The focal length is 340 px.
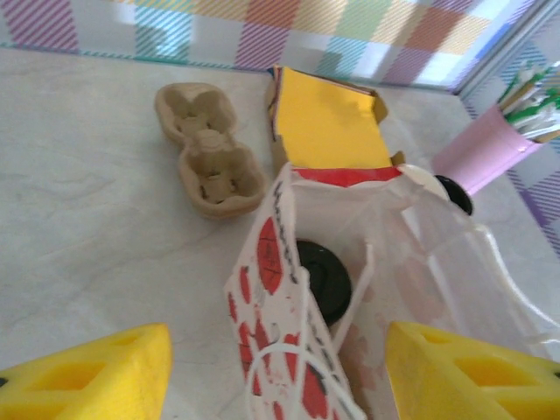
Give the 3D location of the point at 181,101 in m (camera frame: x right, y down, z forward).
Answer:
(-0.135, -0.159, 0.495)

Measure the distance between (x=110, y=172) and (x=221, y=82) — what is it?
0.27m

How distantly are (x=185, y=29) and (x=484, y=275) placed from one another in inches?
22.40

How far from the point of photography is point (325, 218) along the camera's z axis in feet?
1.07

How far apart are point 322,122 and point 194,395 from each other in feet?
1.45

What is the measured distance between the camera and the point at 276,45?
643 mm

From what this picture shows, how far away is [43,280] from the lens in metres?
0.37

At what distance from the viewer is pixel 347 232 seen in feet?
1.14

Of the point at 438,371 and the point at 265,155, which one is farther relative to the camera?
the point at 265,155

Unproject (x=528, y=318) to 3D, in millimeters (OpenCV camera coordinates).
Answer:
(160, 68, 214)

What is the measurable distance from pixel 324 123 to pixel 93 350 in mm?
550

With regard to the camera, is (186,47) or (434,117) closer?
(186,47)

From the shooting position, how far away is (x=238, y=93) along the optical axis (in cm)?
60.9

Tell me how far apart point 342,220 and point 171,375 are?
242mm

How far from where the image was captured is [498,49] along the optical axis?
780mm

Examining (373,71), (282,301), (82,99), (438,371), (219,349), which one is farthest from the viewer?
(373,71)

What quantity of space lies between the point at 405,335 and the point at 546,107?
573 mm

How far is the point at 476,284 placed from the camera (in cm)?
23.6

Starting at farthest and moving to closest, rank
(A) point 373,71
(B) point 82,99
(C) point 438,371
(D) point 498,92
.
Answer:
(D) point 498,92 → (A) point 373,71 → (B) point 82,99 → (C) point 438,371

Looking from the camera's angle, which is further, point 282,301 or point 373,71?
point 373,71

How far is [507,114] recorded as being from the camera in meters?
0.54

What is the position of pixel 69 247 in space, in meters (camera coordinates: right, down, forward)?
(-0.237, 0.042, 0.393)

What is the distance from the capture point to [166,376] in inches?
3.58
